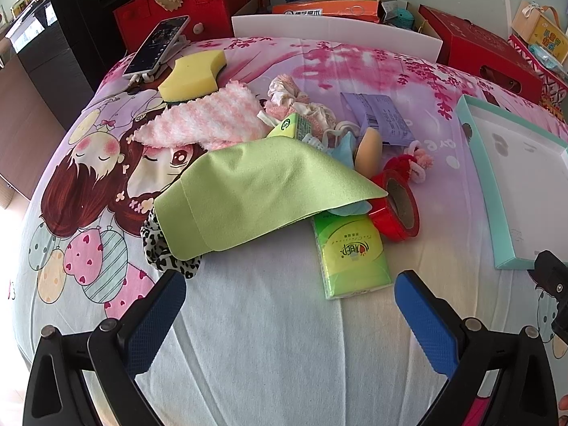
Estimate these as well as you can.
(1) Which is the more faraway one, the orange box at 362,8 or the green packet?
Solution: The orange box.
(2) Wider than 5 inches? I mean the green cloth. Return a boolean.
Solution: False
(3) Checking: how far is the cartoon bedsheet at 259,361 from my camera right now (inches)? No need to be exact.
Solution: Approx. 6 inches.
